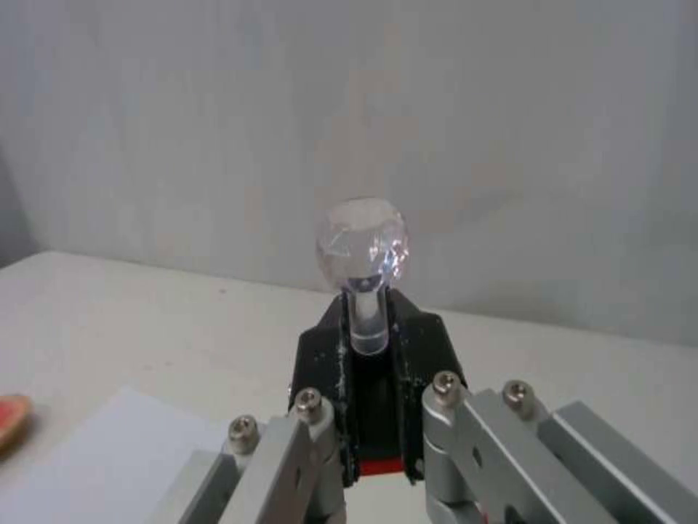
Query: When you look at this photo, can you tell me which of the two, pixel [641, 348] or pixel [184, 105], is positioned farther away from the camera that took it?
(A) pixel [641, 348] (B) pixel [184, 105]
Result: B
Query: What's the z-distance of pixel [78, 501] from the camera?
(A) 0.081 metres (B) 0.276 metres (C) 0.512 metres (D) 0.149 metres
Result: B
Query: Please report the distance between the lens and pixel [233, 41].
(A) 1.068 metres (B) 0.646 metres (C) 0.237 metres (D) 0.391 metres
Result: D
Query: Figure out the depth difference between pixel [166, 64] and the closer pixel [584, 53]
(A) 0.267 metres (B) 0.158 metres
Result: B
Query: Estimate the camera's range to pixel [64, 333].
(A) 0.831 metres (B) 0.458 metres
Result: B
